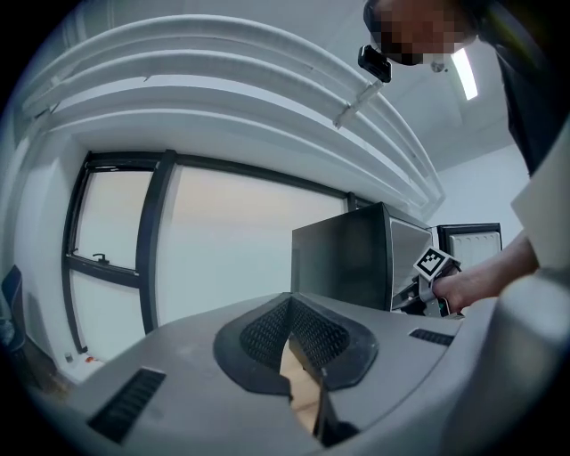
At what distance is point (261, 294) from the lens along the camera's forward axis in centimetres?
85.7

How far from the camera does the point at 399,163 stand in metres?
1.054

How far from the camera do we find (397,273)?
437mm

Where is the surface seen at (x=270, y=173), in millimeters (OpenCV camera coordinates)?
(-136, -434, 1024)

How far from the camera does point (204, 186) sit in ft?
2.749

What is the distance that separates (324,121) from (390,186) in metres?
1.172

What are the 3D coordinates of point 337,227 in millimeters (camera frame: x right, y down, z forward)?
(109, 0, 281)

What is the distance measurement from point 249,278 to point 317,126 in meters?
1.163

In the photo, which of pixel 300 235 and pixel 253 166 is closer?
pixel 300 235

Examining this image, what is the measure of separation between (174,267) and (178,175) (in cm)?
63.8

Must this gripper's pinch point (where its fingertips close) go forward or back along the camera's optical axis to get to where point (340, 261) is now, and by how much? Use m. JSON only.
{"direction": "forward", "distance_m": 0.154}

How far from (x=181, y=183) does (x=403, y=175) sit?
7.384ft

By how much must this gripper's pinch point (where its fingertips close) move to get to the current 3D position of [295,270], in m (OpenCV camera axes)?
(0.019, 0.092, 0.335)

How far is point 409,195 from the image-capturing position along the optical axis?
5.199 feet

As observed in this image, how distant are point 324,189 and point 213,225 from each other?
100.4 cm

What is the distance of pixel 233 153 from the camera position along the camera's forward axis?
829 mm

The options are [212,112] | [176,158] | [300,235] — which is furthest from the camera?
[176,158]

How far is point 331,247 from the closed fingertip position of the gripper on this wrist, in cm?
20.6

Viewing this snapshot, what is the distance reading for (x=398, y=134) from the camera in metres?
0.769

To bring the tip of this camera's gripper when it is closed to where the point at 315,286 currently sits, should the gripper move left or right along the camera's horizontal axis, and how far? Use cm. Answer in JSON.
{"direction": "right", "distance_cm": 6.5}

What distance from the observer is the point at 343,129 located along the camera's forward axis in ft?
2.764

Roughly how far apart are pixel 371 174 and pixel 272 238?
46.52 inches

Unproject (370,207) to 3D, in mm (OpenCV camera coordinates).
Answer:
(144, -36, 211)

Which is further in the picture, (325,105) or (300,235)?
(325,105)

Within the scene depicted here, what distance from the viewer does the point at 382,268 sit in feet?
0.590

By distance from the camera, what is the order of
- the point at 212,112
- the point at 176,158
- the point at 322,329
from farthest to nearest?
the point at 176,158, the point at 212,112, the point at 322,329

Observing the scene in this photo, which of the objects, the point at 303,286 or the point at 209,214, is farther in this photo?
the point at 209,214
